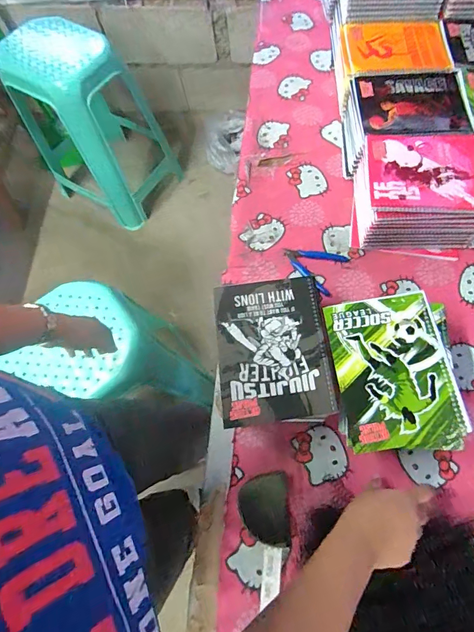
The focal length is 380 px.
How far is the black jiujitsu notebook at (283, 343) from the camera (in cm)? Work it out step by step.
Opposite edges: (278, 280), (278, 422)
Real span ≈ 19.6 cm
Span in the image = 422 - 280 = 142 px
Distance from the camera = focal length × real span / span in the image = 380 × 19.6 / 142 = 52.5 cm
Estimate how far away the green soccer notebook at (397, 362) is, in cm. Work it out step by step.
Opposite edges: (387, 296), (412, 450)
Real span ≈ 21.2 cm
Span in the image = √((412 - 387)² + (450 - 296)²) = 156 px
Distance from the camera = focal length × real span / span in the image = 380 × 21.2 / 156 = 51.6 cm
